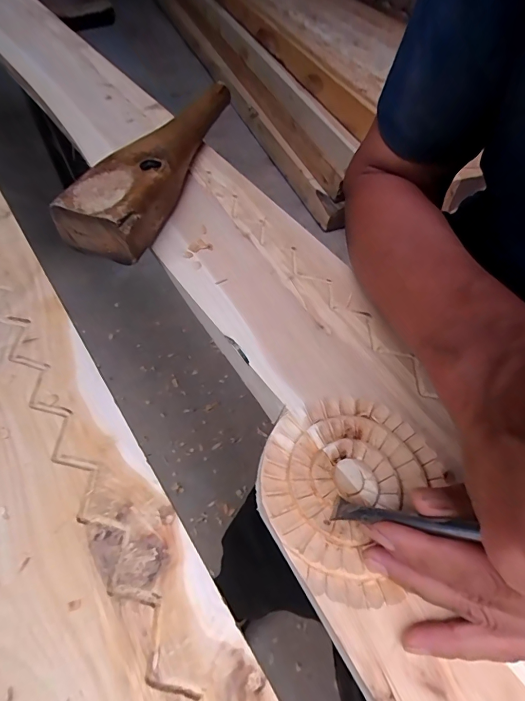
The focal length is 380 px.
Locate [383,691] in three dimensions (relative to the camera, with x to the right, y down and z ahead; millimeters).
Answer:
(60, 168, 189)

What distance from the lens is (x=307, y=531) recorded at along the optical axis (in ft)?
0.747

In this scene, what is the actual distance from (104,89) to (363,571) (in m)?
0.570

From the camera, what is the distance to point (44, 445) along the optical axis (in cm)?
23.8

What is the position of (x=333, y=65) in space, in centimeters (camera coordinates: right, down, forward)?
(23.6, -94.2, 126.8)

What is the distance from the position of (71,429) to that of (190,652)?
14.2 centimetres

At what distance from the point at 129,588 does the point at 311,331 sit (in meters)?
0.202

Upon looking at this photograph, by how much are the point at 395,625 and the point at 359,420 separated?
114 mm

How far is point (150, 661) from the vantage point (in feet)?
0.611

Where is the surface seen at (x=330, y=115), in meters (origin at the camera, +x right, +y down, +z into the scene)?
(0.220, -0.754, 1.234)

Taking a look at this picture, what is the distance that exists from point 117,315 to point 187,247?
0.768 meters

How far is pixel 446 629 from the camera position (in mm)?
193

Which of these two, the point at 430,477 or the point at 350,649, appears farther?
the point at 430,477

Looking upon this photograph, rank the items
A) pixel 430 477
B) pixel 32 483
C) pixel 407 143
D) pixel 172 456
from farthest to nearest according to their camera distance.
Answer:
1. pixel 172 456
2. pixel 407 143
3. pixel 430 477
4. pixel 32 483

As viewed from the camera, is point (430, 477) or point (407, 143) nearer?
point (430, 477)

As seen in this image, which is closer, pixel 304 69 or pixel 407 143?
pixel 407 143

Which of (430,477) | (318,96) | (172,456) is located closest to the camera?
(430,477)

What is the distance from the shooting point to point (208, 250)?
33.8cm

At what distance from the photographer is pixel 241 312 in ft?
1.005

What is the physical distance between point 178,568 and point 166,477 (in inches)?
25.26

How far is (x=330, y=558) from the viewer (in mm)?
219

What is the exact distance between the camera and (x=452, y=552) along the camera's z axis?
17.0 centimetres

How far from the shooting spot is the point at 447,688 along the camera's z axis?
0.191 meters
